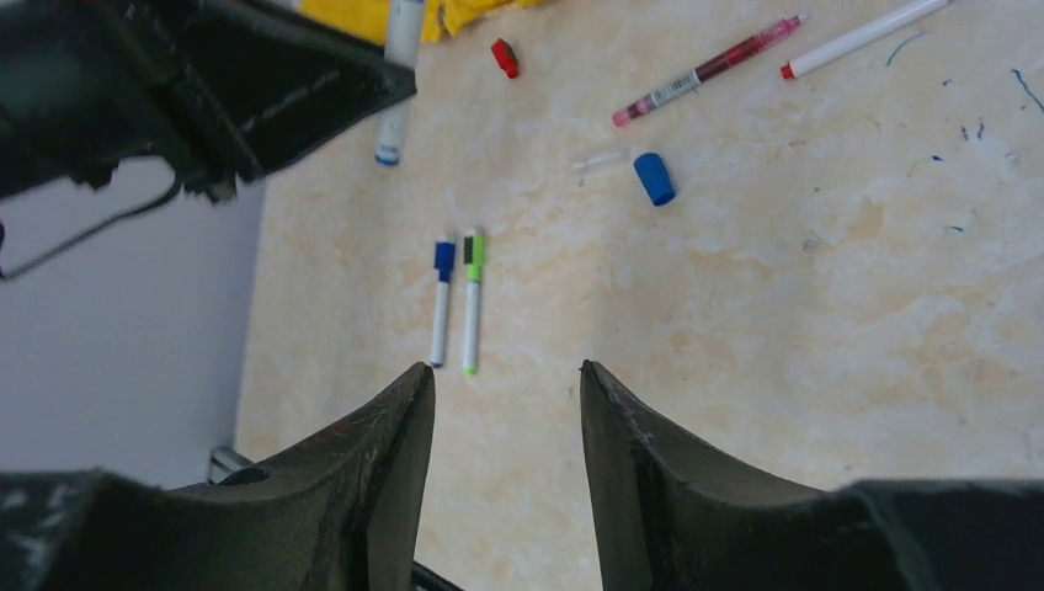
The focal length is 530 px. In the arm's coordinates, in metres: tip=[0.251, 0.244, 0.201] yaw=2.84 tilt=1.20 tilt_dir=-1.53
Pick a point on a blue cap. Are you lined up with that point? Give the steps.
Blue cap: pixel (650, 166)
Going straight down, the gripper lands at: (735, 391)
Offset right in the picture ≈ -0.033 m
Offset up in the picture ≈ 0.134 m
Picture right, in the arm's axes = (cos(yaw), sin(yaw)) = (cos(2.84), sin(2.84)) = (-0.955, 0.297)
Picture up, in the arm's axes = (-sin(yaw), cos(yaw)) = (-0.297, -0.955)
Move = offset right · picture right + offset up · picture up = -0.033 · (-0.955, 0.297) + 0.134 · (-0.297, -0.955) = (-0.008, -0.138) m
New position = tip + move = (0.251, 0.244) + (-0.008, -0.138) = (0.243, 0.106) m
Distance to move = √((-0.008)² + (-0.138)²) = 0.138 m
Lined up (within 0.02 m)? 0.138 ≥ 0.02, so no
